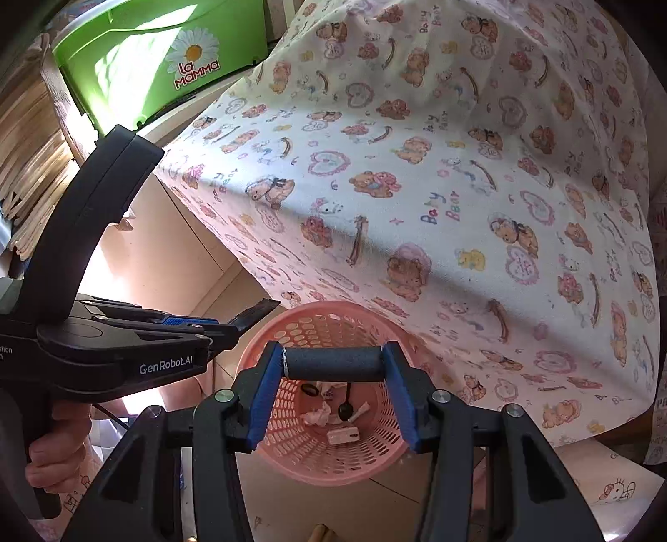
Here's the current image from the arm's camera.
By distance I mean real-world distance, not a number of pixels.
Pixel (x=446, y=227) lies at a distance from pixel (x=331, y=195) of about 7 centimeters.
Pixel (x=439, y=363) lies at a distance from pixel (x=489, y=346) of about 17 centimeters.
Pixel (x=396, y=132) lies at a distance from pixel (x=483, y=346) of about 19 centimeters.
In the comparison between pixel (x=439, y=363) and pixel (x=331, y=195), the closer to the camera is pixel (x=331, y=195).
